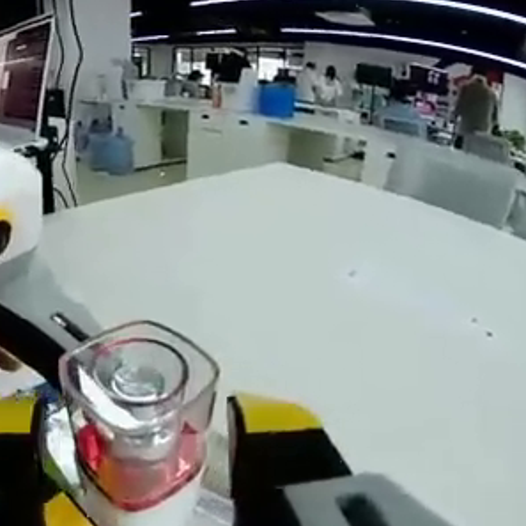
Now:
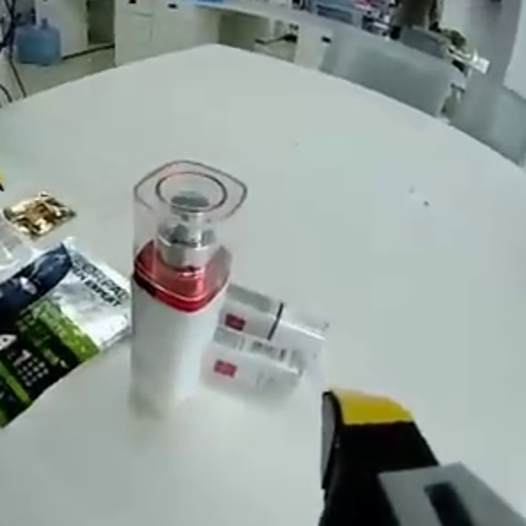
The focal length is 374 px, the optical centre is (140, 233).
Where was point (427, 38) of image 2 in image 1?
[489, 142]
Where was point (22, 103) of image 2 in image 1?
[75, 212]
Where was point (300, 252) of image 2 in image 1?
[339, 405]
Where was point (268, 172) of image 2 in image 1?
[317, 308]
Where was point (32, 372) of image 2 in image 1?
out of view
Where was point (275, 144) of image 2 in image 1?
[329, 274]
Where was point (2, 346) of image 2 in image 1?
out of view
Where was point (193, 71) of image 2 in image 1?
[253, 192]
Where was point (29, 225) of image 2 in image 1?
hidden
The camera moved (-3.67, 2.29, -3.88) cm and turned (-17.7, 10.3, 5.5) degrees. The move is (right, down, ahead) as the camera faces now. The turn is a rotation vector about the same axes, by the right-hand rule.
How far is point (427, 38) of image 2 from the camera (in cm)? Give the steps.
In image 1: (489, 142)
Lens distortion: too large to triangulate
Depth by eye ≈ 216.0 cm
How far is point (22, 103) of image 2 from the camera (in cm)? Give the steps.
In image 1: (75, 212)
Lens distortion: too large to triangulate
Depth by eye ≈ 65.2 cm
